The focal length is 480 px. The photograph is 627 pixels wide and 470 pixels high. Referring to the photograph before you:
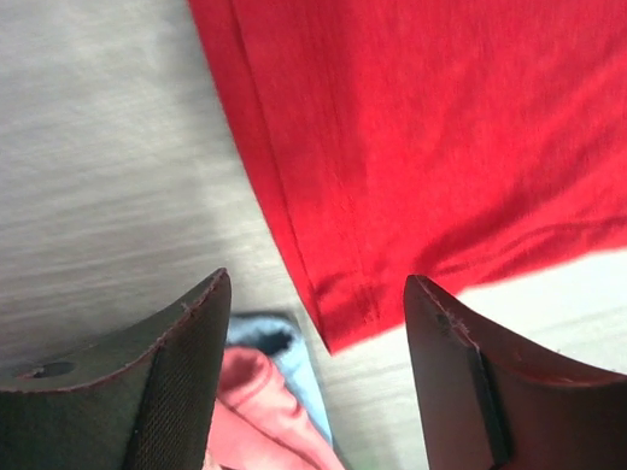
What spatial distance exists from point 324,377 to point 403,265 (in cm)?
8.7

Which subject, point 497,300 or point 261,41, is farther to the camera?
point 497,300

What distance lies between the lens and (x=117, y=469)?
68 mm

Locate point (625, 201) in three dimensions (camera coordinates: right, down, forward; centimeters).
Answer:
(13.7, -1.4, 20.1)

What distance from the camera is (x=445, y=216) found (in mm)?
194

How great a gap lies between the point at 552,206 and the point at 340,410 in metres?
0.17

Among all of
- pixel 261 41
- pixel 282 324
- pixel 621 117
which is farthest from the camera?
pixel 282 324

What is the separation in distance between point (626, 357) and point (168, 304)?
0.902 ft

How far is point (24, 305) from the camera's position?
0.20 m

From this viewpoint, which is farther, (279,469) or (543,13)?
(279,469)

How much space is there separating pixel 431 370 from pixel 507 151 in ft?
0.34

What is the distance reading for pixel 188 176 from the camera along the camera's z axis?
171 millimetres

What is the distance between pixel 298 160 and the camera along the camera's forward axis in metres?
0.17

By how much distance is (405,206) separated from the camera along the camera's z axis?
0.19 m

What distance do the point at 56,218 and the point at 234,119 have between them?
77mm

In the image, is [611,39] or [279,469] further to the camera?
[279,469]

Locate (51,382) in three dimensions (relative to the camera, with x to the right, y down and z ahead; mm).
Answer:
(-35, 20, 65)

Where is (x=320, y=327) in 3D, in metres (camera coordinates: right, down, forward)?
(0.003, 0.043, 0.223)

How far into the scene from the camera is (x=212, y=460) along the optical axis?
183 millimetres

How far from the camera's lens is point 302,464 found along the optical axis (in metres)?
0.24

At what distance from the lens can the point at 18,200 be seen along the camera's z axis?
0.554 ft

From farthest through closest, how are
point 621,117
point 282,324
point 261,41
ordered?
1. point 282,324
2. point 621,117
3. point 261,41

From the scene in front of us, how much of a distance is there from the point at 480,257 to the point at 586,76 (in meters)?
0.08
